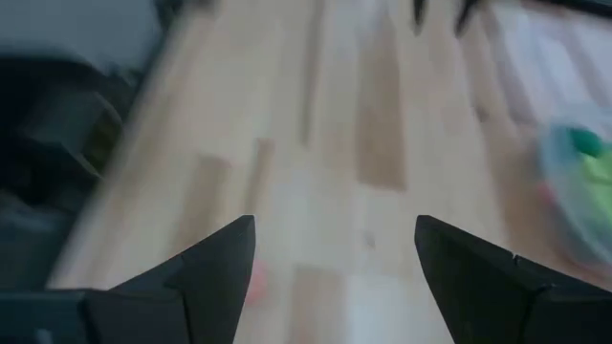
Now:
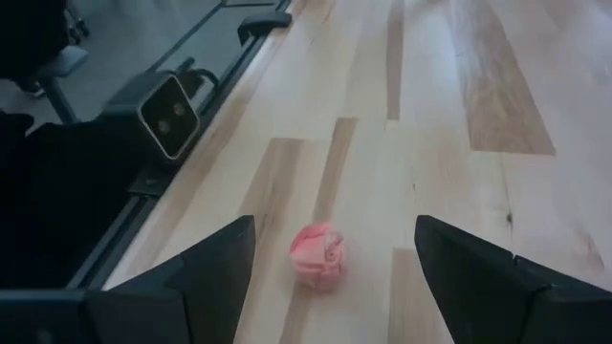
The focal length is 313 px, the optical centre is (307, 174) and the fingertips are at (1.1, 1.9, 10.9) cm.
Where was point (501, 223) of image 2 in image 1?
[366, 247]
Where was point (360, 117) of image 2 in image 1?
[274, 139]
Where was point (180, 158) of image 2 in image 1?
[103, 176]
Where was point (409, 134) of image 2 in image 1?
[315, 161]
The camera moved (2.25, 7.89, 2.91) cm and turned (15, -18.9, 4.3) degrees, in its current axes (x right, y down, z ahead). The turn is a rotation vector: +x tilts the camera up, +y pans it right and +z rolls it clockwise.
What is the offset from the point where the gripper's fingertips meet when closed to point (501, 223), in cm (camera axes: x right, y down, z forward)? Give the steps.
In image 1: (366, 247)
Lens distortion: small
Without the rotation = (366, 247) rotated by (-15, 18.9, -4.3) degrees = (510, 350)
Parallax in y = 350 − 223 = 127 px
Pixels from centre = 350 − 174 = 176 px
Depth = (focal length × move down − pixels from centre × move ahead) / parallax = (313 × 7.89 − 176 × 2.91) / 127 = (2469.57 − 512.16) / 127 = 1957.41 / 127 = 15.4 cm
Right of the camera ≈ 9.7 cm
Down from the camera ≈ 2.4 cm
From the fingertips = (right, down, depth) − fingertips = (9.7, 2.4, 15.4) − (1.1, 1.9, 10.9) = (8.6, 0.5, 4.5) cm
Between the fingers? no
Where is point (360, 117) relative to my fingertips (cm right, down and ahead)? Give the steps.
In image 1: (274, 139)
Lens distortion: small
Without the rotation = (274, 139) rotated by (-15, 18.9, -4.3) degrees = (380, 221)
Parallax in y = 221 − 117 = 104 px
Pixels from centre = 221 − 174 = 47 px
Depth = (focal length × move down − pixels from centre × move ahead) / parallax = (313 × 7.89 − 47 × 2.91) / 104 = (2469.57 − 136.77) / 104 = 2332.8 / 104 = 22.4 cm
Right of the camera = (x − centre x) × depth / focal length = (360 − 307) × 22.4 / 313 = 3.8 cm
Down from the camera = (y − centre y) × depth / focal length = (117 − 174) × 22.4 / 313 = -4.1 cm
From the fingertips = (right, down, depth) − fingertips = (3.8, -4.1, 22.4) − (1.1, 1.9, 10.9) = (2.7, -6.0, 11.5) cm
Between the fingers? no
